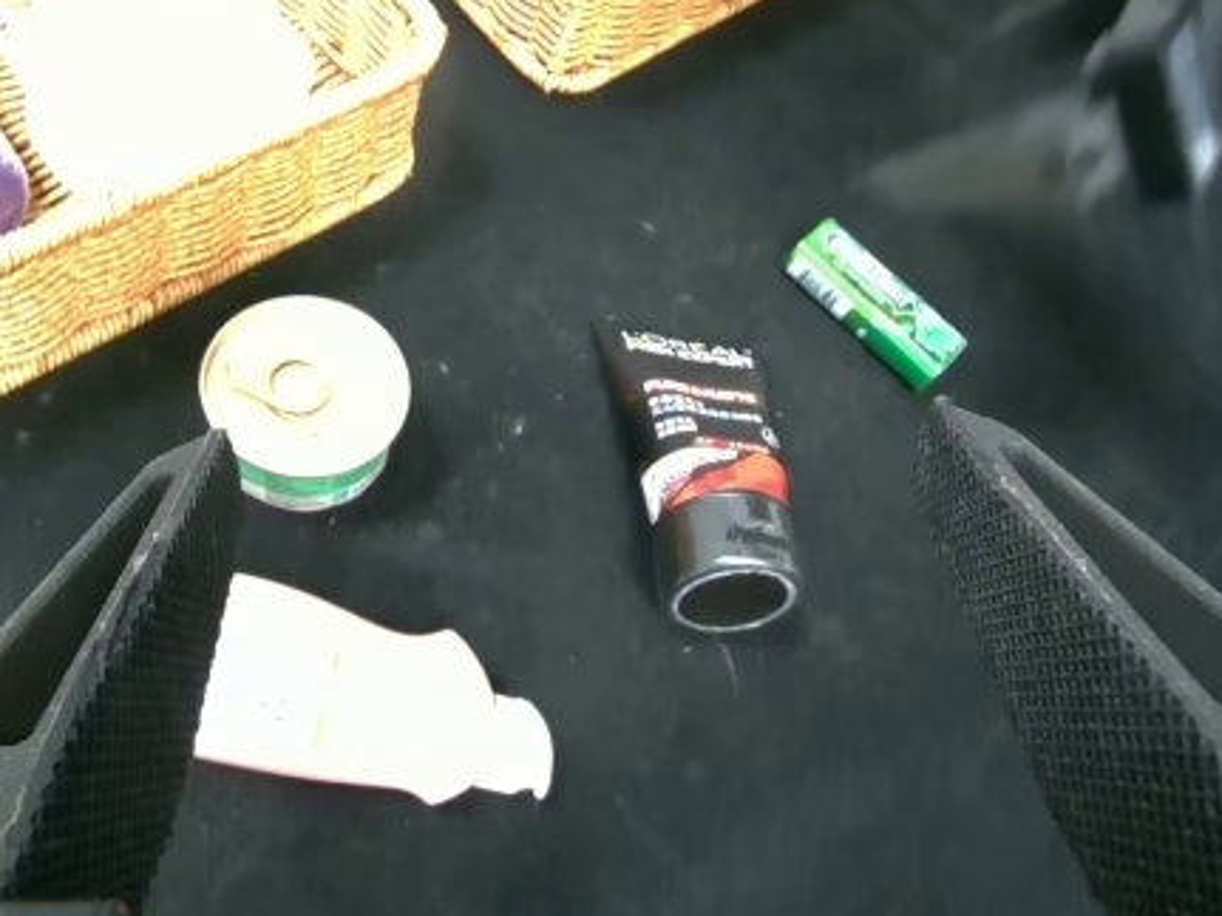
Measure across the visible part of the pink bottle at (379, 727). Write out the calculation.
Real size ≈ 4.5 cm
Opposite edges: (367, 786), (401, 633)
Size in the image = √((401 − 367)² + (786 − 633)²) = 157 px
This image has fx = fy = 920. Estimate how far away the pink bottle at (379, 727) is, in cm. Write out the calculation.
Distance = focal length × real size / size in the image = 920 × 4.5 / 157 = 26.4 cm
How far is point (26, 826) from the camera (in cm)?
6.7
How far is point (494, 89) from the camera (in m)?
0.414
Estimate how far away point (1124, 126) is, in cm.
25.7
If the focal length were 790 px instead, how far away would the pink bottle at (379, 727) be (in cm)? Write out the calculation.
Distance = focal length × real size / size in the image = 790 × 4.5 / 157 = 22.6 cm
